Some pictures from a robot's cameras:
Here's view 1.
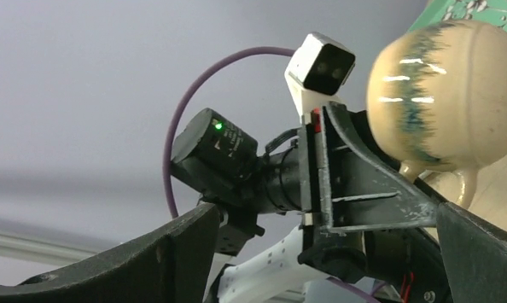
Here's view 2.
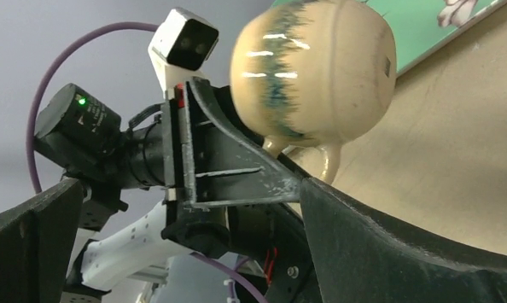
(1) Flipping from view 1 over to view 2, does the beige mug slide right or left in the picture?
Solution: Left
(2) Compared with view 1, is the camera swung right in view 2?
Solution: Yes
